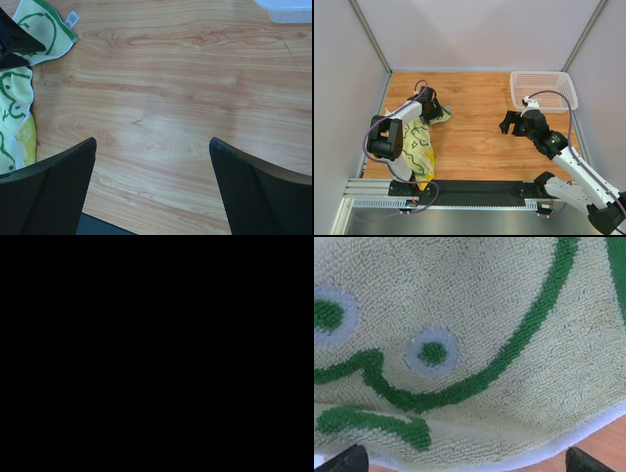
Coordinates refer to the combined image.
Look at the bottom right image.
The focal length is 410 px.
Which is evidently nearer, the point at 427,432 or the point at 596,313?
the point at 427,432

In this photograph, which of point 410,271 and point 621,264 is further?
point 621,264

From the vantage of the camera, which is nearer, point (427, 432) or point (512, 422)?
point (427, 432)

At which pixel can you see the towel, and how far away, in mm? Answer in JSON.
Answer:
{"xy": [441, 273], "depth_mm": 144}

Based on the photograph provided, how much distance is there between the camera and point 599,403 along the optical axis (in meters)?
0.178

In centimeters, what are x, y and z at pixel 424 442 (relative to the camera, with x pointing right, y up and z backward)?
(-1.6, -3.2, -14.4)

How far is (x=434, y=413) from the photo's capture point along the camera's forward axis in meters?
0.160

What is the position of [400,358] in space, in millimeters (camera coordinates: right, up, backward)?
(-25, -2, -152)

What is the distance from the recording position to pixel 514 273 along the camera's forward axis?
0.502 ft

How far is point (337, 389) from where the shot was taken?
0.141 metres

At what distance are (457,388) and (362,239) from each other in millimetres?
66

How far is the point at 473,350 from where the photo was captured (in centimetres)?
16.0

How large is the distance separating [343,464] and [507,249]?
9.1cm

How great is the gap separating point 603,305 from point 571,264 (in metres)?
0.023

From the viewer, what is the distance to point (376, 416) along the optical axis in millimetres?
143

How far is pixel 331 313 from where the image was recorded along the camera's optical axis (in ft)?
0.416

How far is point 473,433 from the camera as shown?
15.2cm

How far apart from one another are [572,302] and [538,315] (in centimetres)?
1.5
